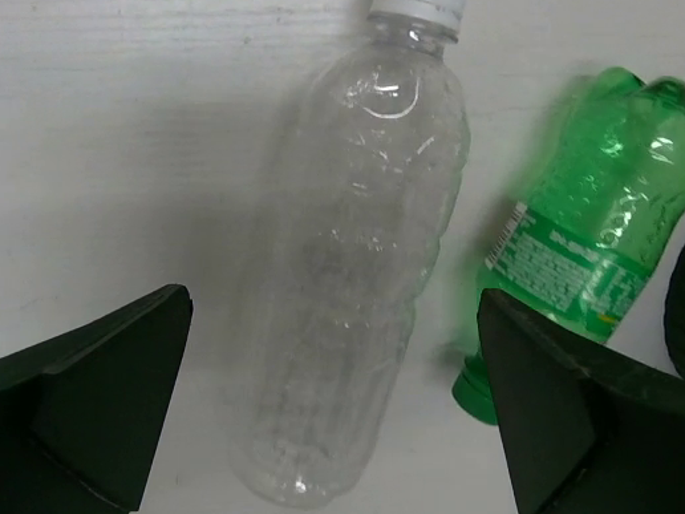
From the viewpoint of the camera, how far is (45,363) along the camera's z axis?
9.0cm

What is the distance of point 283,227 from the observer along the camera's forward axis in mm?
226

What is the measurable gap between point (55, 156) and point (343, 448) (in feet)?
0.642

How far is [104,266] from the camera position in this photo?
0.218m

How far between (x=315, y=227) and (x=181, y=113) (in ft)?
0.232

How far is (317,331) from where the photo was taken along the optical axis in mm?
244

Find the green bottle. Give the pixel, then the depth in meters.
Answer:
[599,237], 0.196 meters

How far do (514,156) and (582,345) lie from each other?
153 millimetres

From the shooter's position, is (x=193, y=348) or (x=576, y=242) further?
(x=193, y=348)

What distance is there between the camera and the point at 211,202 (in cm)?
21.7

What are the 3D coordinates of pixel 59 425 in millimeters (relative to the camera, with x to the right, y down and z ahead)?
(-47, 28, 88)

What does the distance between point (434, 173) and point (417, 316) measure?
0.253ft

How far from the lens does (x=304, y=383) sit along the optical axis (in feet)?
0.848

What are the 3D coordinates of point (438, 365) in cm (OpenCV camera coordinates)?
(5.0, 5.6, 27.2)

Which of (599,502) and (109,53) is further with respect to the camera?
(109,53)

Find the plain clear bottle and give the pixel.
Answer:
[360,250]

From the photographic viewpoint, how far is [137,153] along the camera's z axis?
20.3cm

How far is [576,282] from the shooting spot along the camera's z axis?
0.200 m

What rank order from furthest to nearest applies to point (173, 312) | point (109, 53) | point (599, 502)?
point (109, 53) → point (173, 312) → point (599, 502)
